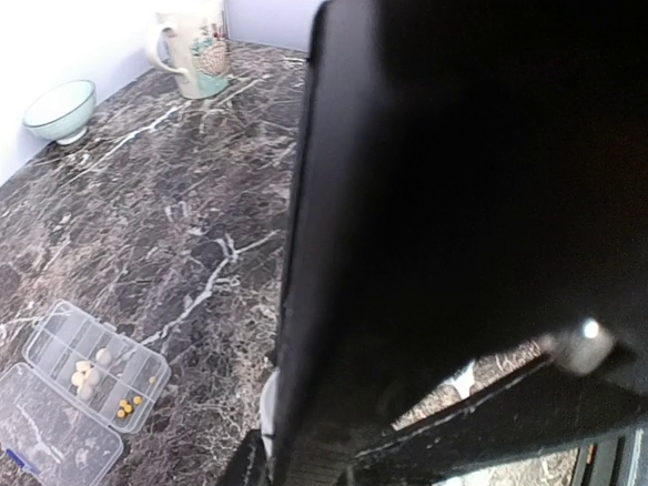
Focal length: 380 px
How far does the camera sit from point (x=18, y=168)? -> 42.9 cm
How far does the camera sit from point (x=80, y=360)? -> 25.5 cm
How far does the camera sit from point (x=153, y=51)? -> 38.2 cm
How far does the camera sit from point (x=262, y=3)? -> 62.9 cm
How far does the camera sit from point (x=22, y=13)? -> 33.4 cm
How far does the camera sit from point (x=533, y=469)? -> 21.5 cm
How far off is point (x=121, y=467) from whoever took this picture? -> 21.2 cm
